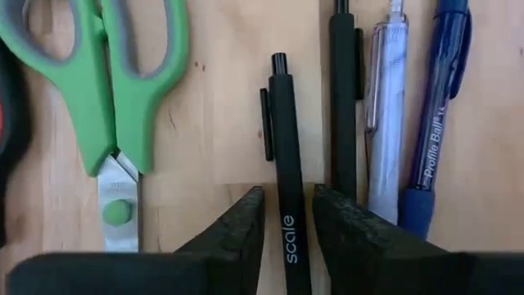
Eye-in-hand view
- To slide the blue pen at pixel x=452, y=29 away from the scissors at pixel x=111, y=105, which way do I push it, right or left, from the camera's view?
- right
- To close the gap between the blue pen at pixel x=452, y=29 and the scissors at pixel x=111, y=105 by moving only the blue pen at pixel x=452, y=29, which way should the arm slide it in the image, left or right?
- left
